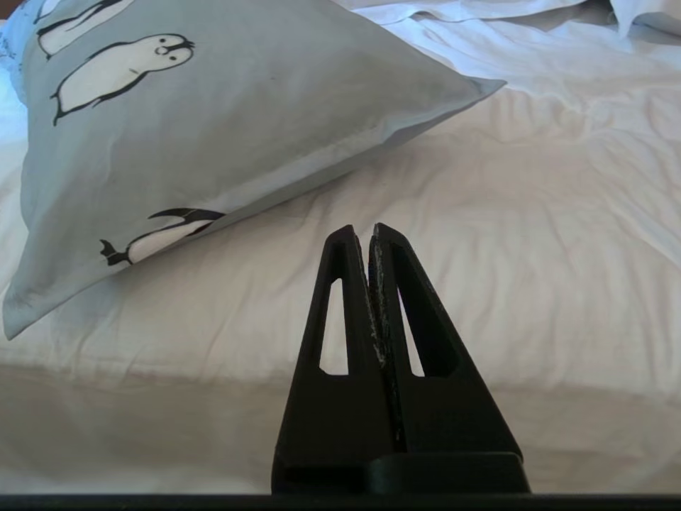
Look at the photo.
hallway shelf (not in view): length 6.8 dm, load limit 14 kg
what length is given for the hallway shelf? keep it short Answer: 6.8 dm
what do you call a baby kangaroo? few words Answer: A joey
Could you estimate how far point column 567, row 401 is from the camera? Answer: Approx. 32.8 cm.
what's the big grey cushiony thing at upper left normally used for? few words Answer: Resting your head on
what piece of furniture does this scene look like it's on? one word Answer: Bed
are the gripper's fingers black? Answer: Yes, the gripper's fingers are black.
